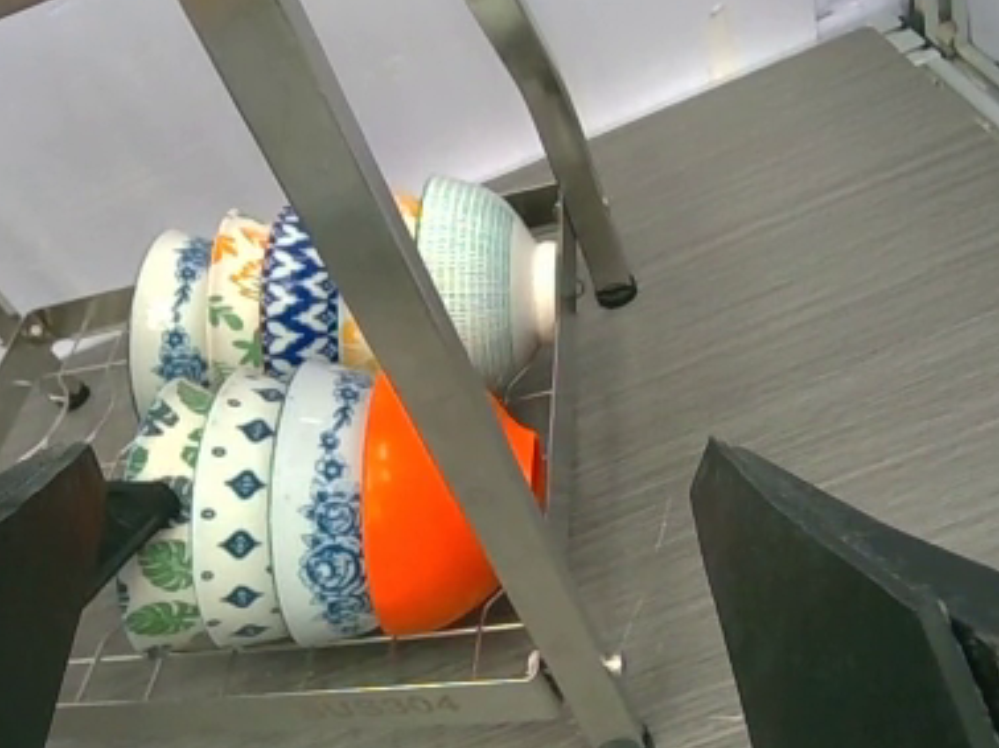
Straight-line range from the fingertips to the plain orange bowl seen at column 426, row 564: 228 mm.
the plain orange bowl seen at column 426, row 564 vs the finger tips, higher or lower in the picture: Lower.
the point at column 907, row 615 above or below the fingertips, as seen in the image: Below.
